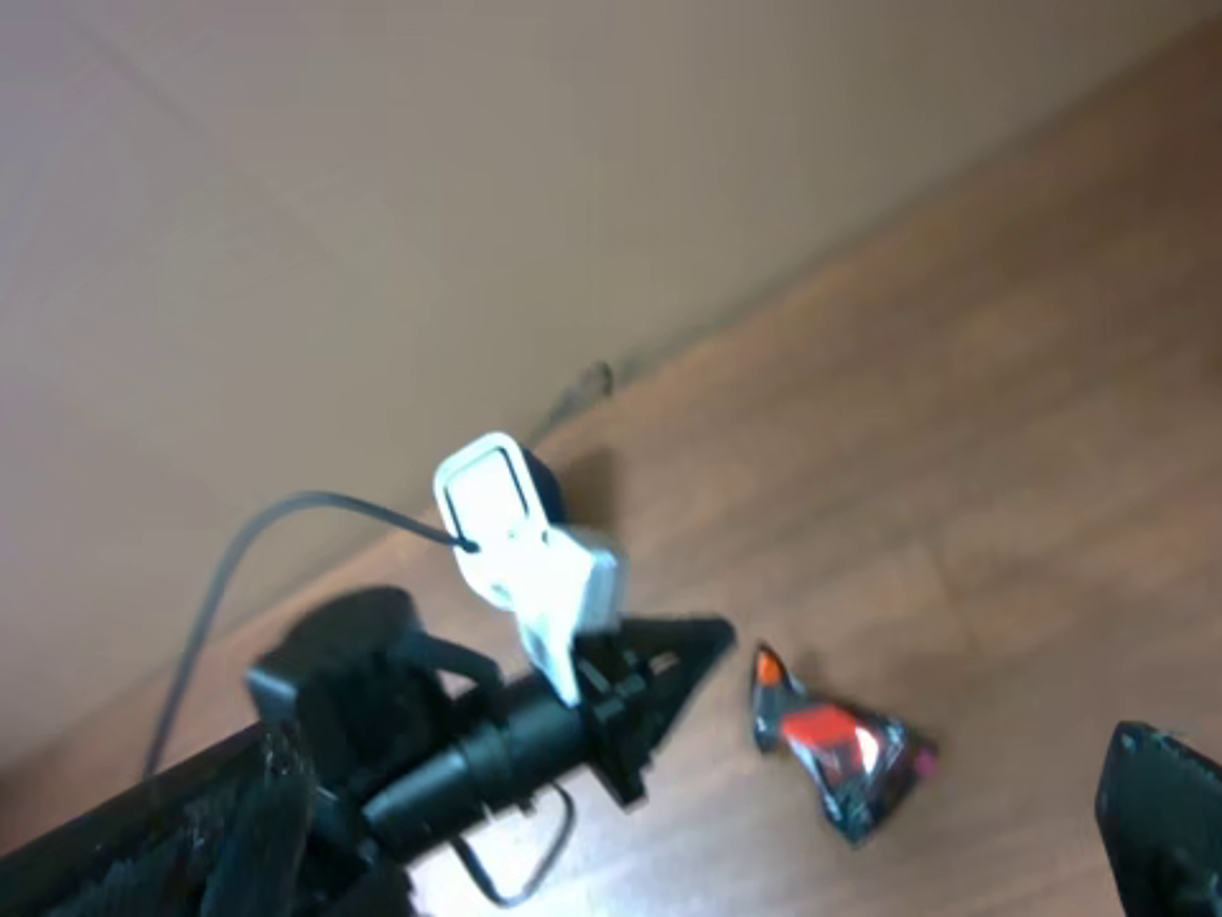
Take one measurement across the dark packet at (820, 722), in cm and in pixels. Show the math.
True size ~ 12.7 cm
Opposite edges: (755, 657), (899, 801)
Size in the image = sqrt((899 - 755)**2 + (801 - 657)**2) = 204 px
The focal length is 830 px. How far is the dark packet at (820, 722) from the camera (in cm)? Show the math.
Distance = focal length * true size / size in the image = 830 * 12.7 / 204 = 51.7 cm
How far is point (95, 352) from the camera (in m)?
0.635
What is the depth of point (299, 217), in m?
0.602
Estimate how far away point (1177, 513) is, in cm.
51.1
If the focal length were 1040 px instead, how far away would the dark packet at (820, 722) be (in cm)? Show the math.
Distance = focal length * true size / size in the image = 1040 * 12.7 / 204 = 64.7 cm
